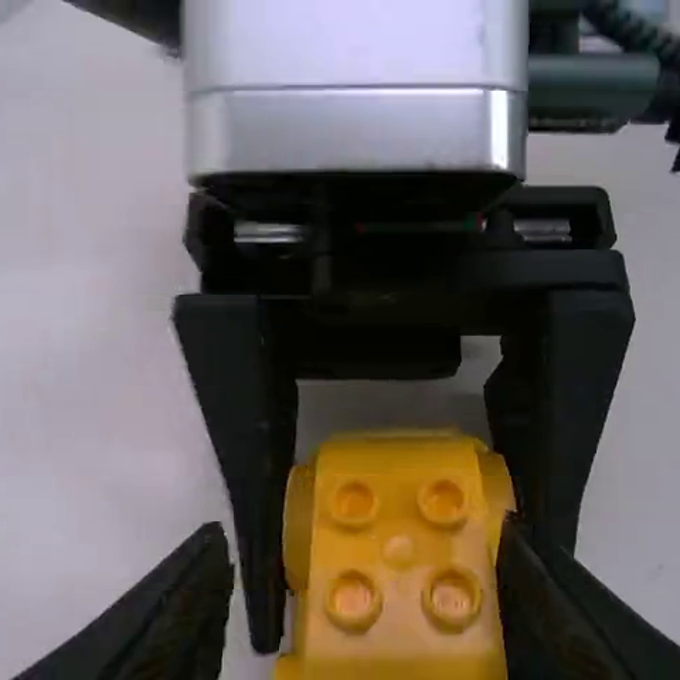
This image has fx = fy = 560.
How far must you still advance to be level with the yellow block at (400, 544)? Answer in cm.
0.7cm
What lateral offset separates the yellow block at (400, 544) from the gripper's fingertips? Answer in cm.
0.7cm to the right
